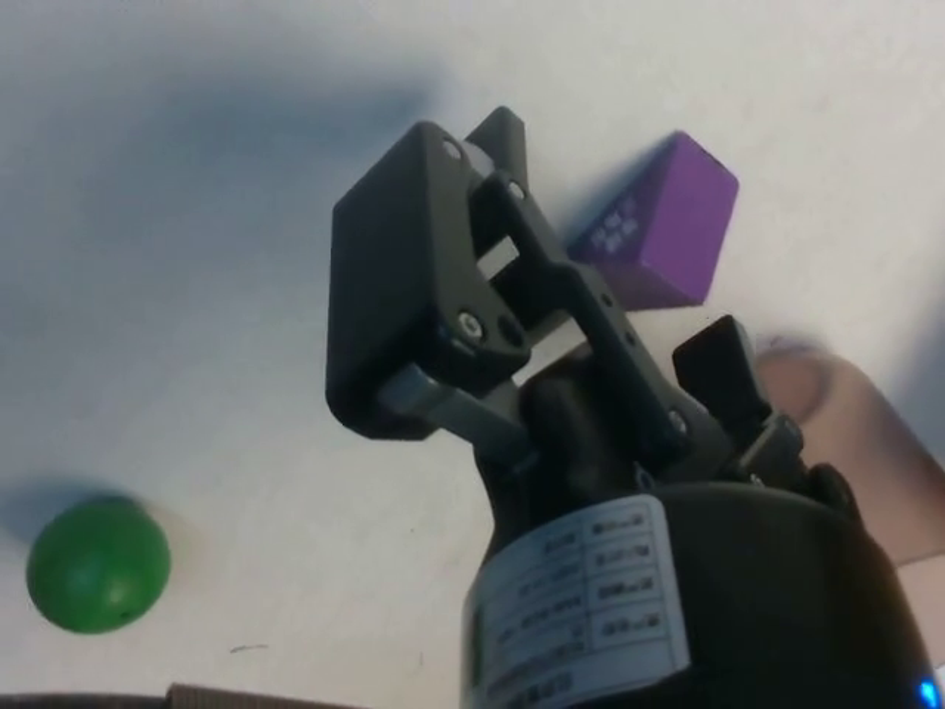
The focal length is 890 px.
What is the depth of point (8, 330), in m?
0.265
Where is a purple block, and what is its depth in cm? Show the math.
Position in the image: (654, 244)
Edges: (624, 190), (713, 274)
Size in the image = sqrt((713 - 624)^2 + (274 - 190)^2) = 122 px
Actual size: about 3.6 cm
Depth = focal length * actual size / size in the image = 890 * 3.6 / 122 = 26.3 cm
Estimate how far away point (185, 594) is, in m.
0.352
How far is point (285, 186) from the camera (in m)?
0.250
